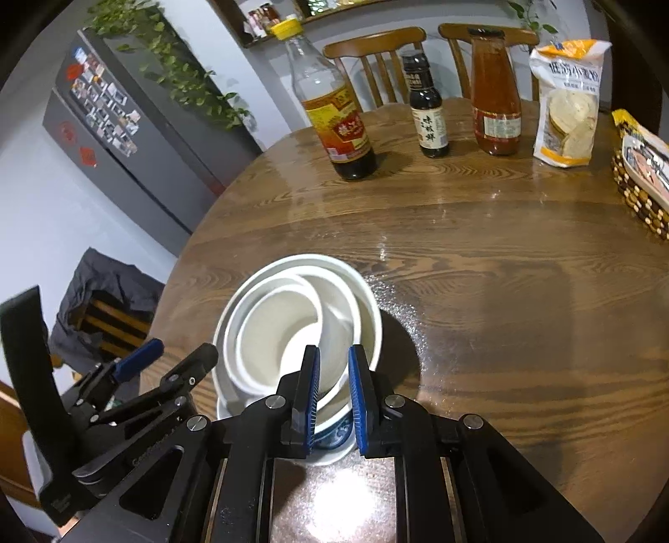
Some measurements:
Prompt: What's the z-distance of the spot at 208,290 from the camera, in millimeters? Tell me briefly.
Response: Approximately 360 mm.

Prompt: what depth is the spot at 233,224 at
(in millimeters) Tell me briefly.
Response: 426 mm or so.

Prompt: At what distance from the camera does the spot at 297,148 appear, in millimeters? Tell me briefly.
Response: Roughly 486 mm.

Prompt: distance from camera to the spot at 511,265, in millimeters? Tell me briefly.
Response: The spot at 511,265 sits about 206 mm away.

